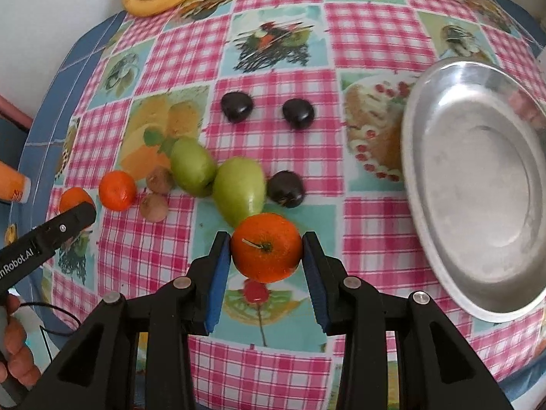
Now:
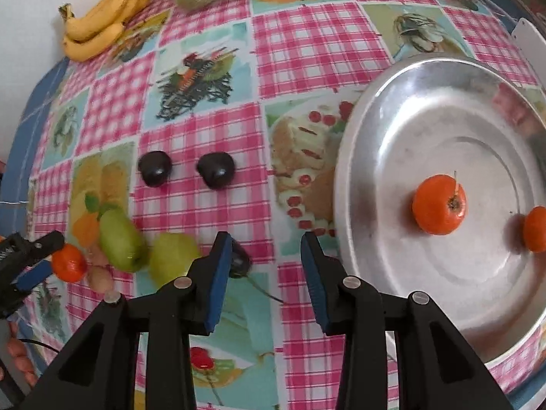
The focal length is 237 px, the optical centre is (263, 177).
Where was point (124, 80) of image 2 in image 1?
[197, 34]
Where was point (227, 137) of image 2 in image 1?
[306, 92]
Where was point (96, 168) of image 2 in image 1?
[162, 106]
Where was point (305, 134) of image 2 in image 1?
[371, 100]
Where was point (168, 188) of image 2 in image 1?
[246, 127]
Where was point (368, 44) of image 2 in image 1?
[420, 43]
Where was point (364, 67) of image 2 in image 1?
[417, 60]
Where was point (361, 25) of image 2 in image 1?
[416, 27]
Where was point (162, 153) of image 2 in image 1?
[245, 95]
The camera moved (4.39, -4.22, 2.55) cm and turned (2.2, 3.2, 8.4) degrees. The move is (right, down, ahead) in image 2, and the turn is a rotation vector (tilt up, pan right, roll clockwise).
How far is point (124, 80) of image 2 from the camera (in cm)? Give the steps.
Match in image 1: (197, 34)
Lens distortion: too large to triangulate
Depth ≈ 24.2 cm
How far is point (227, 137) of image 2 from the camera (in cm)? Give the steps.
Match in image 1: (306, 92)
Lens distortion: too large to triangulate
Depth ≈ 18.0 cm
